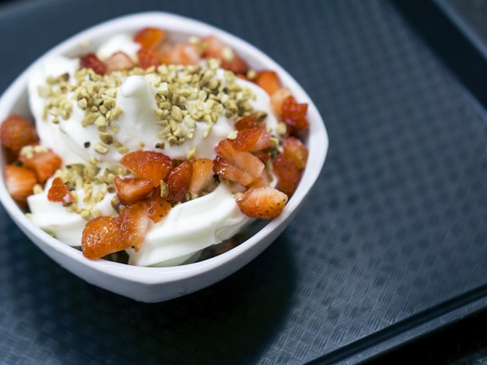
Say the depth of the whipped cream. (Unit: inches) Roughly is fine. Spell it out.

seventeen inches

Measure the straight-line distance from the chopped strawberry at pixel (262, 202) to the whipped cream at pixel (134, 137). (Unit: inches) Roughly is fine. Spell it out.

two inches

Relative to the camera, is the spot at (334, 101) farther off than the dessert in bowl at pixel (152, 154)?

yes

If I drew a straight line from the white ceramic bowl at pixel (152, 276) to the dessert in bowl at pixel (152, 154), how long would it be in inches? Roughly is fine. Spell it out.

two inches

How far away does the white ceramic bowl at pixel (152, 276) sit from the point where this was shot in inches? Roughly is fine. Spell it out.

seventeen inches

How far apart, point to point, are the spot at (356, 235) and the spot at (148, 269) in inches? Roughly is fine. Spell it out.

five inches

What distance separates the chopped strawberry at pixel (262, 202) from the camera in inches? Roughly is fine. Spell it out.

seventeen inches

